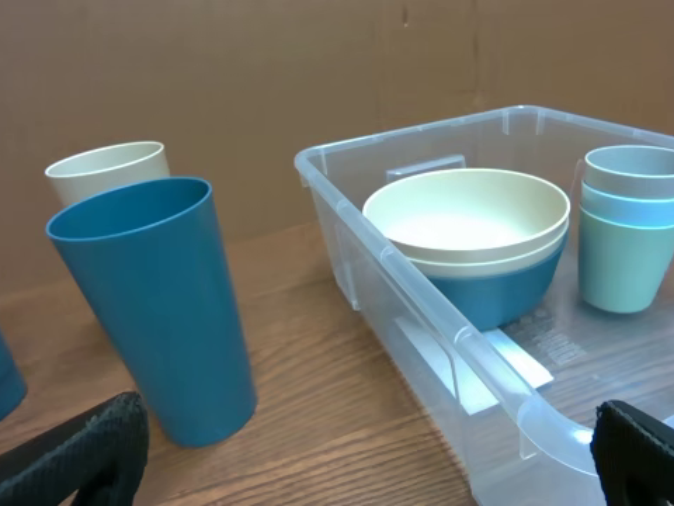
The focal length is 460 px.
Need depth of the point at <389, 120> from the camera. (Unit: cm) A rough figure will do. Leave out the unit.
60
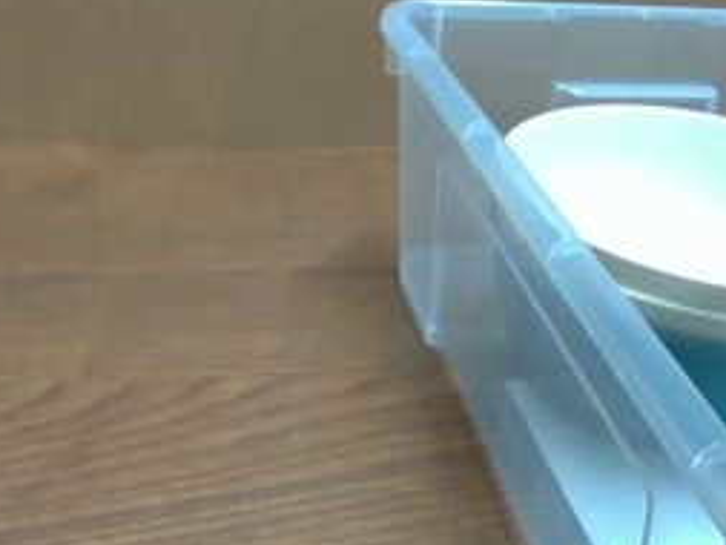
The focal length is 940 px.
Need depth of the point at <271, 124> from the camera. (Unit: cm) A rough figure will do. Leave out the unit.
61
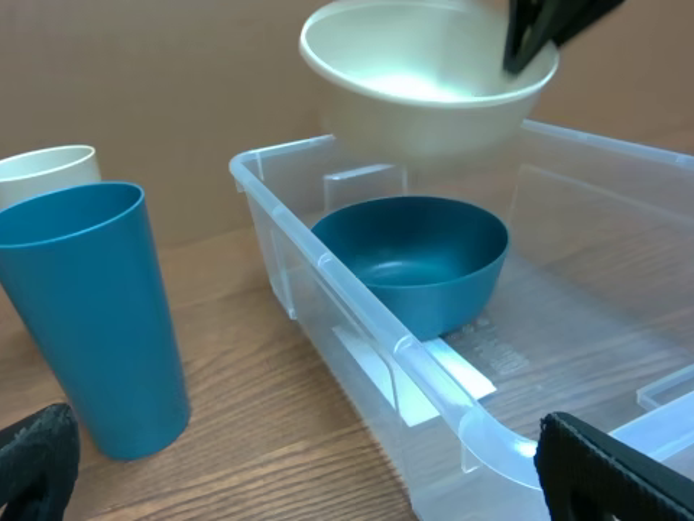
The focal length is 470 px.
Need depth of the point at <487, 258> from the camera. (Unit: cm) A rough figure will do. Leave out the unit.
41
